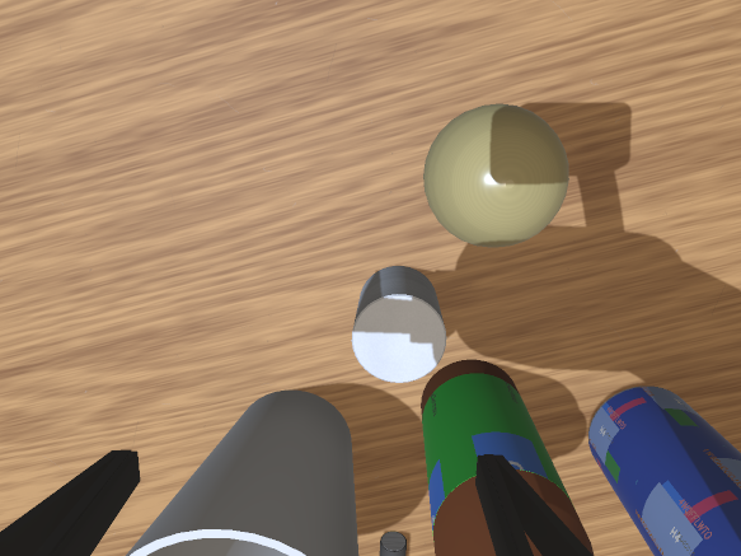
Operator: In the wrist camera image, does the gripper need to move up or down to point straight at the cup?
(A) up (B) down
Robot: B
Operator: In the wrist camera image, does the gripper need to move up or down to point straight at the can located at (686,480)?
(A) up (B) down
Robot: B
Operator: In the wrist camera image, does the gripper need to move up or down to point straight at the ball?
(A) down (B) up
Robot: B
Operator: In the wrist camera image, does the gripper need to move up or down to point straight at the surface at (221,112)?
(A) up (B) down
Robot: A
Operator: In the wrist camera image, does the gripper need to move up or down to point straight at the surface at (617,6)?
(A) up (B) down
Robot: A
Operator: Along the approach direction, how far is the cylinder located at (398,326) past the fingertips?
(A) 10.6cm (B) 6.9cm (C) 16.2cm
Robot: A
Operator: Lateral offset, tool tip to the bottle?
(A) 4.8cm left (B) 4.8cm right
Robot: B
